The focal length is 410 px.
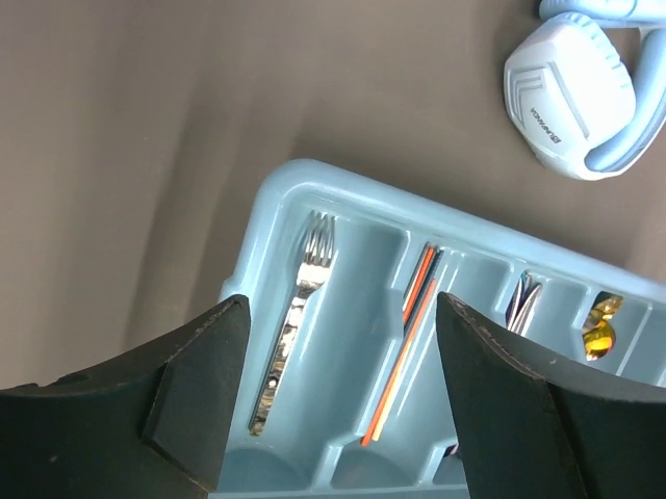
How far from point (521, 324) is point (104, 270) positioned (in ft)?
1.36

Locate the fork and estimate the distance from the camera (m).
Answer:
(302,301), 0.342 m

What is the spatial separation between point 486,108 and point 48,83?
1.113 ft

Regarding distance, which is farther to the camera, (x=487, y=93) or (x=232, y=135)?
(x=487, y=93)

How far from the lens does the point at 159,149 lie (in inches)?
11.14

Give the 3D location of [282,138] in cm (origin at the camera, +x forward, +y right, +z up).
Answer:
(31.2, -4.3, 8.6)

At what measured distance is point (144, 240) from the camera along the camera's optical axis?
0.30 meters

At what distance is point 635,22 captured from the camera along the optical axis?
35.4cm

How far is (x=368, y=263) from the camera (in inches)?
13.63

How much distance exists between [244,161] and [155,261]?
101 mm

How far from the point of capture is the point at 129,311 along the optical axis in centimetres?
30.9

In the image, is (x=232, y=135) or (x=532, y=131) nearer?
(x=232, y=135)

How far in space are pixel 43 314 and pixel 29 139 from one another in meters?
0.12

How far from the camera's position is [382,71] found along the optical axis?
324mm

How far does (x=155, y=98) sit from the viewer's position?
10.75 inches

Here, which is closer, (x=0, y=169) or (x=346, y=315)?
(x=0, y=169)

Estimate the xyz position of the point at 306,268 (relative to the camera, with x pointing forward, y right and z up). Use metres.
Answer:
(0.331, -0.026, -0.015)

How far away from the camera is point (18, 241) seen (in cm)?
26.9
